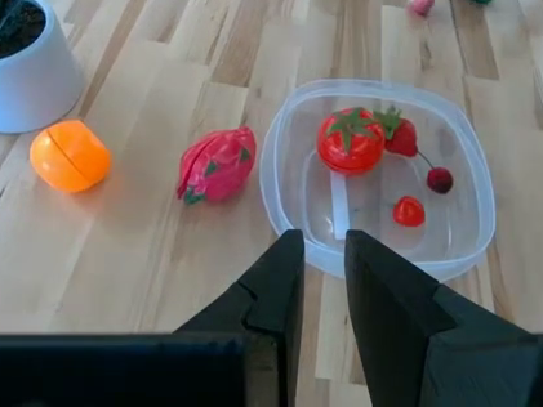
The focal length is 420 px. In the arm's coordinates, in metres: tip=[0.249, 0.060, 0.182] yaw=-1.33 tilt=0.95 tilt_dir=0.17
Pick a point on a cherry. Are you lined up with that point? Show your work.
Cherry: at (440, 180)
Where the gripper would land, going straight down: (280, 379)
Gap right in the image ≈ 0.132 m
Gap up in the image ≈ 0.155 m
Image right, in the arm's axes = (cos(yaw), sin(yaw)) = (cos(-1.33), sin(-1.33)) = (0.238, -0.971)
Image up, in the arm's axes = (-sin(yaw), cos(yaw)) = (0.971, 0.238)
Move = gap right × image right + gap up × image up = 0.132 × (0.238, -0.971) + 0.155 × (0.971, 0.238) = (0.182, -0.091) m
Goal = tip + move = (0.249, 0.060) + (0.182, -0.091) = (0.431, -0.031) m
Distance to move = √(0.182² + (-0.091)²) = 0.203 m
Lined up (within 0.02 m)? 0.203 ≥ 0.02, so no
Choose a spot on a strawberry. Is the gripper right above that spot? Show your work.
Strawberry: at (401, 137)
Where the gripper would land, going straight down: (280, 379)
Gap right in the image ≈ 0.096 m
Gap up in the image ≈ 0.185 m
Image right, in the arm's axes = (cos(yaw), sin(yaw)) = (cos(-1.33), sin(-1.33)) = (0.238, -0.971)
Image up, in the arm's axes = (-sin(yaw), cos(yaw)) = (0.971, 0.238)
Move = gap right × image right + gap up × image up = 0.096 × (0.238, -0.971) + 0.185 × (0.971, 0.238) = (0.202, -0.049) m
Goal = tip + move = (0.249, 0.060) + (0.202, -0.049) = (0.451, 0.011) m
Distance to move = √(0.202² + (-0.049)²) = 0.208 m
Lined up (within 0.02 m)? 0.208 ≥ 0.02, so no
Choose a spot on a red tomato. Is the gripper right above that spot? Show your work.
Red tomato: at (348, 141)
Where the gripper would land, going straight down: (280, 379)
Gap right in the image ≈ 0.048 m
Gap up in the image ≈ 0.169 m
Image right, in the arm's axes = (cos(yaw), sin(yaw)) = (cos(-1.33), sin(-1.33)) = (0.238, -0.971)
Image up, in the arm's axes = (-sin(yaw), cos(yaw)) = (0.971, 0.238)
Move = gap right × image right + gap up × image up = 0.048 × (0.238, -0.971) + 0.169 × (0.971, 0.238) = (0.176, -0.006) m
Goal = tip + move = (0.249, 0.060) + (0.176, -0.006) = (0.425, 0.054) m
Distance to move = √(0.176² + (-0.006)²) = 0.176 m
Lined up (within 0.02 m)? 0.176 ≥ 0.02, so no
